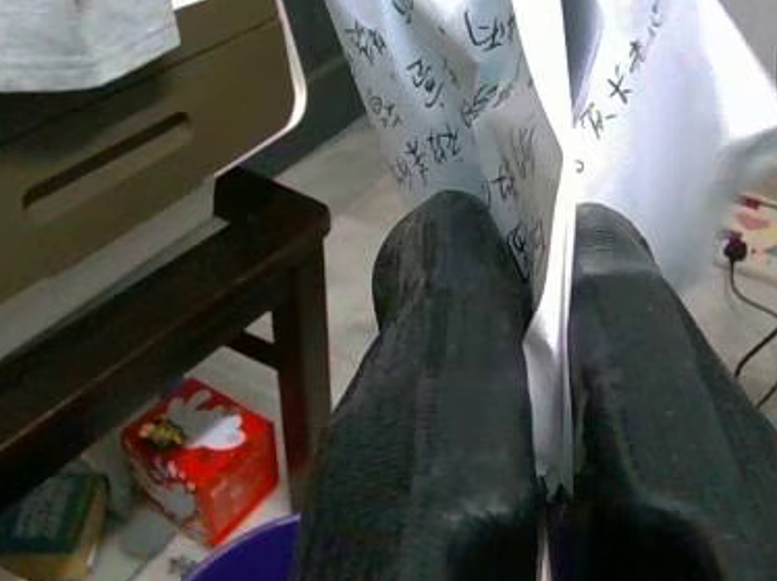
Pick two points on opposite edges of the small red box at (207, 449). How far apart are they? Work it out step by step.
Real span ≈ 13.8 cm
Endpoints: (154, 503), (245, 412)
Apparent span = sqrt((245 - 154)^2 + (503 - 412)^2) = 129 px
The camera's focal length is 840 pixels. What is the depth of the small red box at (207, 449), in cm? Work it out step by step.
Depth = focal length * real span / apparent span = 840 * 13.8 / 129 = 89.9 cm
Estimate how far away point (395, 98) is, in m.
0.111
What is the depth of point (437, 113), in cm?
10.7
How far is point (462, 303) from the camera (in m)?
0.070
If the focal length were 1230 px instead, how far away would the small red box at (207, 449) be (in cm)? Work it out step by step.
Depth = focal length * real span / apparent span = 1230 * 13.8 / 129 = 131.6 cm
